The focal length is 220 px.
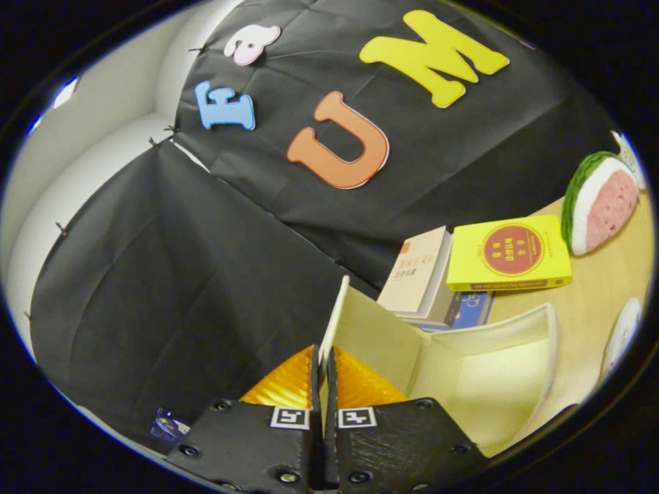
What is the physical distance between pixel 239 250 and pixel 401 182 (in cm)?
65.5

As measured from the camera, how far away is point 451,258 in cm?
44.5

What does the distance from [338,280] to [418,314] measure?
0.54m

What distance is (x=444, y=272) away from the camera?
464mm

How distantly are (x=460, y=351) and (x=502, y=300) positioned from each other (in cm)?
18.0

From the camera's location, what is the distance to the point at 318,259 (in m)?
0.95

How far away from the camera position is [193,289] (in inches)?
27.28

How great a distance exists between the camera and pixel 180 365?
541 mm

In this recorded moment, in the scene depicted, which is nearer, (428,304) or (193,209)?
(428,304)

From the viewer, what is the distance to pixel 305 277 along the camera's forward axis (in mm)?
899

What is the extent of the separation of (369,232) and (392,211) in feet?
0.43

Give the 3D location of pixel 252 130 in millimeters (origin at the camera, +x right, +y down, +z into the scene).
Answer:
(-298, -524, 713)

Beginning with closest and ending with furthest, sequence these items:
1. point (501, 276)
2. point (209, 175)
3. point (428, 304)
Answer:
point (501, 276)
point (428, 304)
point (209, 175)

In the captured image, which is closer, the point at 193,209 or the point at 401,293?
the point at 401,293

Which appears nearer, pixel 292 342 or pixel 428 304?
pixel 428 304

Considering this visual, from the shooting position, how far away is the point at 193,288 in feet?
2.28

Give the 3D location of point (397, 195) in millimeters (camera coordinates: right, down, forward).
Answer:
(220, -193, 674)

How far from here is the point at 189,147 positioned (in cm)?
86.9

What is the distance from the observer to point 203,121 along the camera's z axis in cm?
72.6

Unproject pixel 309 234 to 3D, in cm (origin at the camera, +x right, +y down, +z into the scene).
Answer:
(-8.3, -6.2, 93.9)

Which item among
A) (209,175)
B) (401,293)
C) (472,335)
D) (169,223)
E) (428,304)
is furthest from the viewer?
(209,175)

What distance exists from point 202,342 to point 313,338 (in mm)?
439

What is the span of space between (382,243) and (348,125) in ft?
1.66
